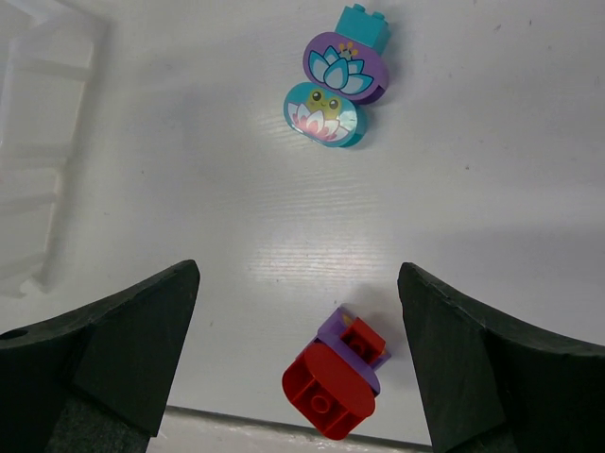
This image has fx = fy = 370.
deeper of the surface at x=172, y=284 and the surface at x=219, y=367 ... The surface at x=219, y=367
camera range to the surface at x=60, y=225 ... 0.457 meters
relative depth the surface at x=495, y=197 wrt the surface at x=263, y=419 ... -0.119 meters
